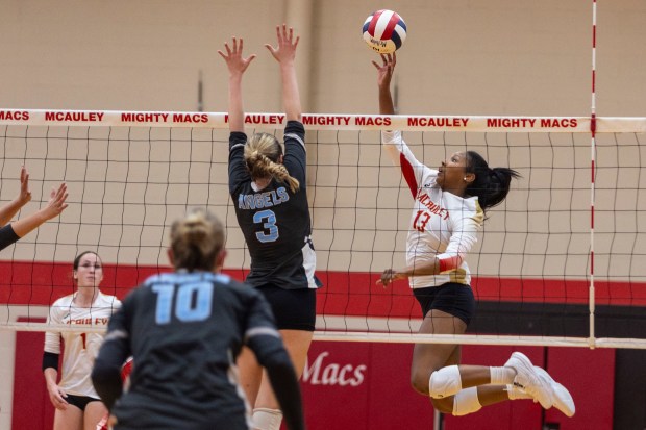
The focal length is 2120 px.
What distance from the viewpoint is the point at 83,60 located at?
23.0 meters

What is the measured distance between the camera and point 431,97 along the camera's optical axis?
22.7 m

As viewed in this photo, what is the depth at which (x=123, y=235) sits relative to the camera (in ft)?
73.8

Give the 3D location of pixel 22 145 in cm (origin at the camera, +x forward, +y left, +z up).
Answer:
(2270, 322, 75)

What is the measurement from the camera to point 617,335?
21141 millimetres

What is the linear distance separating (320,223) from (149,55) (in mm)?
2668

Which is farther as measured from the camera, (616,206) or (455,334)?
(616,206)

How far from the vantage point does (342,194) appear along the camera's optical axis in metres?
22.5

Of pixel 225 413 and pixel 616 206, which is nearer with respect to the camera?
pixel 225 413

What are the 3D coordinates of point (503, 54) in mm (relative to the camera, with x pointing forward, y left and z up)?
(22812, -1945, 1726)

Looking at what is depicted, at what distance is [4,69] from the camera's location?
22984mm

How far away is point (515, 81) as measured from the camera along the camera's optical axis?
22.7 meters

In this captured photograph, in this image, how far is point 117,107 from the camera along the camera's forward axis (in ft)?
74.8

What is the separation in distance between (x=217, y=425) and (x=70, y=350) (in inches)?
372

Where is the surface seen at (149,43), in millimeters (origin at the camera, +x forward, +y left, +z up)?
(23016, 1883, 1866)

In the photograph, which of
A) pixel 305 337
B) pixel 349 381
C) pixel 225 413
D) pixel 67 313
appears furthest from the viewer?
pixel 349 381

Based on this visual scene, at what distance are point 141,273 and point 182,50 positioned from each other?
274 centimetres

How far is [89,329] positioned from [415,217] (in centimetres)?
225

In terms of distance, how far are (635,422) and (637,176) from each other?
279cm

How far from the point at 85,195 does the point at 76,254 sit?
4.07ft

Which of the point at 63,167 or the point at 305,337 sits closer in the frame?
the point at 305,337

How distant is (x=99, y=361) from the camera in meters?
7.64

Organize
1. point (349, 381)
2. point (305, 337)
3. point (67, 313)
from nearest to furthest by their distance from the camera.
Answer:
1. point (305, 337)
2. point (67, 313)
3. point (349, 381)
